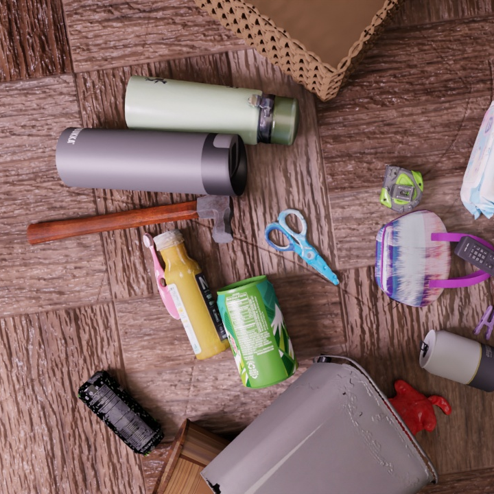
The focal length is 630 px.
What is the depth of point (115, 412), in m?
0.89
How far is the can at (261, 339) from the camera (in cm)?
89.3
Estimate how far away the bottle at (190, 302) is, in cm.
90.1
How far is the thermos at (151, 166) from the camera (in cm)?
84.9
